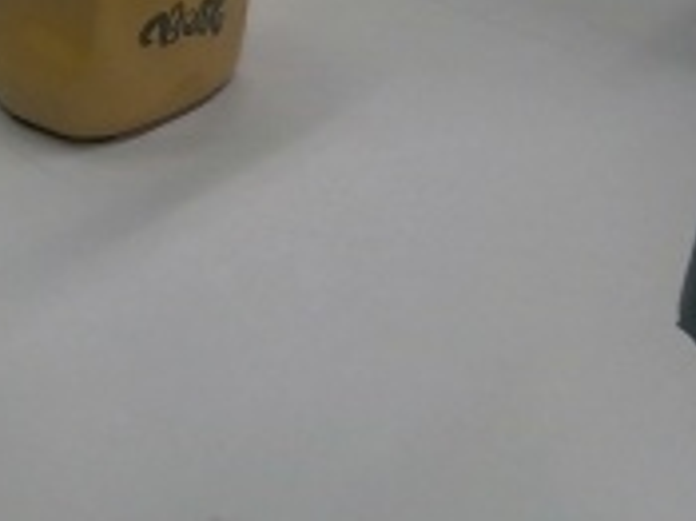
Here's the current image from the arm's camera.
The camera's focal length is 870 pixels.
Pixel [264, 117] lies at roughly 25.9 cm from the camera.
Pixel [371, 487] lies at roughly 16.7 cm from the camera.
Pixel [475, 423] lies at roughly 18.3 cm from the camera.
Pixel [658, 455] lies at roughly 18.5 cm from the camera.
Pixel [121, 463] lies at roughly 16.0 cm from the camera.
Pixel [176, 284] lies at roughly 19.9 cm from the camera.
